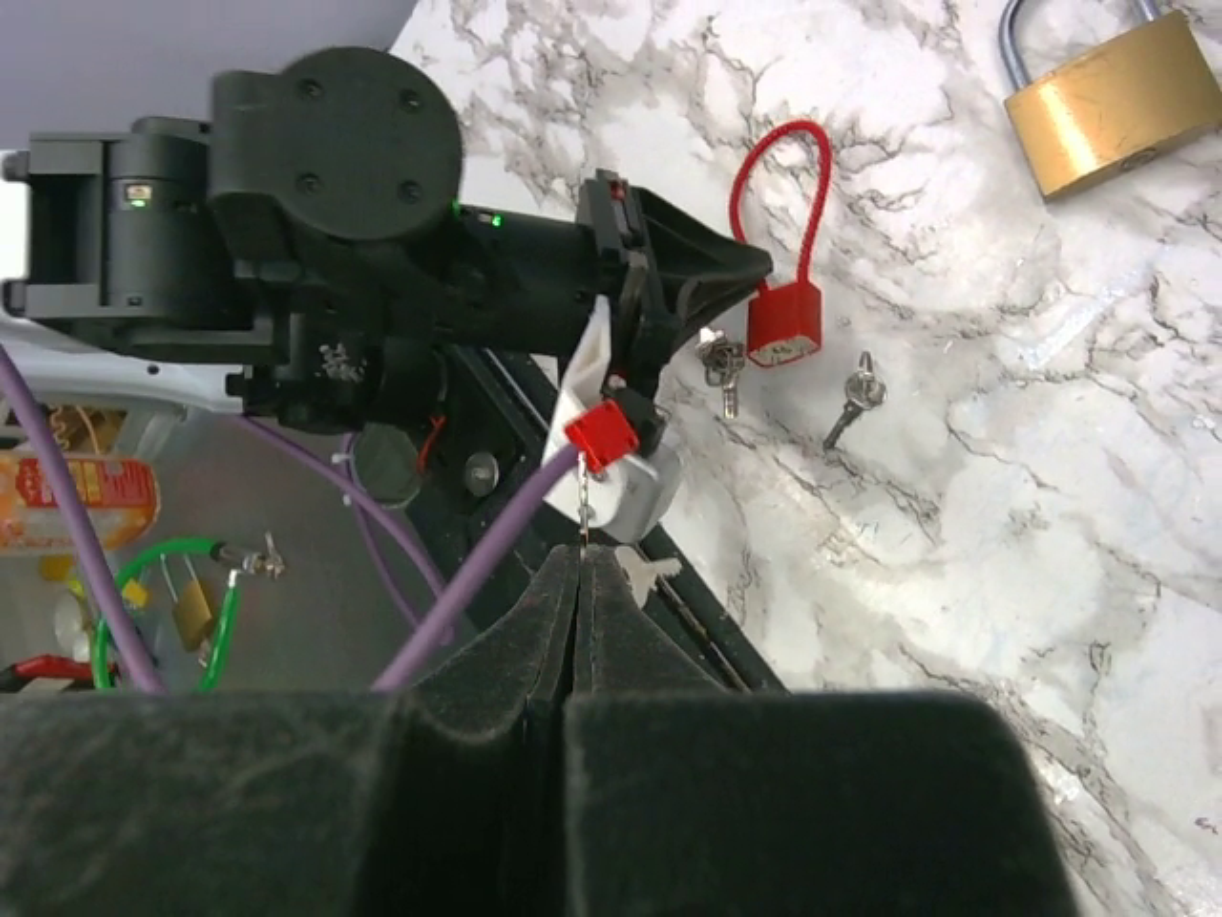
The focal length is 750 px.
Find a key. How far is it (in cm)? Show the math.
Position in the image: (863, 390)
Edges: (832, 448), (874, 375)
Span in the image = √((874 − 832)² + (448 − 375)²) = 84 px
Actual span ≈ 4.1 cm
Distance from the camera = focal length × actual span / span in the image = 750 × 4.1 / 84 = 36.6 cm
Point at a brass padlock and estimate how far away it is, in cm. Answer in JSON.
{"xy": [1117, 106], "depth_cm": 30.1}
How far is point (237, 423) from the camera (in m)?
0.679
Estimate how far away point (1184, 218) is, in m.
0.301
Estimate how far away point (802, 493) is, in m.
0.385
